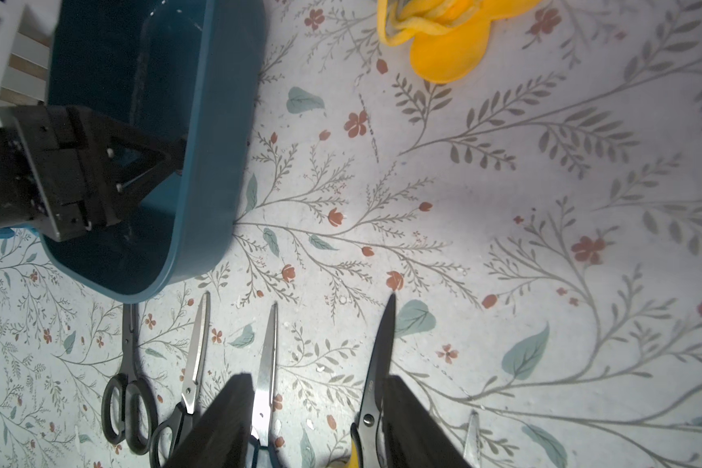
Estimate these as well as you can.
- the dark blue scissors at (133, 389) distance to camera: 0.264 m
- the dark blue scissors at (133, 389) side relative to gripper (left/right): left
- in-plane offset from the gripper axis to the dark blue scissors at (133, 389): left 0.178 m; down 0.154 m
